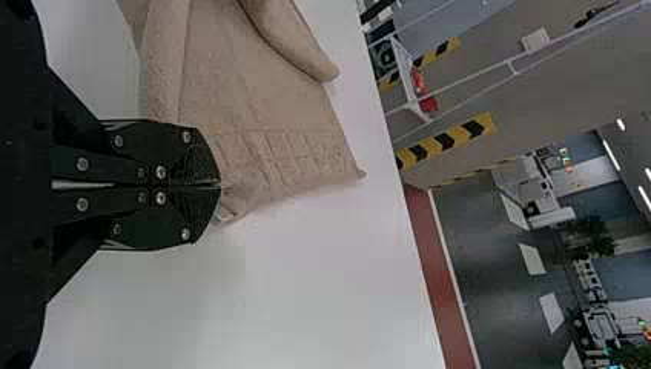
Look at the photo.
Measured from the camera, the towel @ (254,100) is 33.1 cm away.
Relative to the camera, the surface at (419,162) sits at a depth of 233.5 cm.
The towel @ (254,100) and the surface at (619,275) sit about 1373.8 cm from each other.
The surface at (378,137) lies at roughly 53.7 cm from the camera.
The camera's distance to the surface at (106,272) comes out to 19.1 cm.
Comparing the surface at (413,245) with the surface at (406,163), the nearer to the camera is the surface at (413,245).
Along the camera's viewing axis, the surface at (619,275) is 1024.7 cm out.
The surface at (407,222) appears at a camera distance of 51.1 cm.
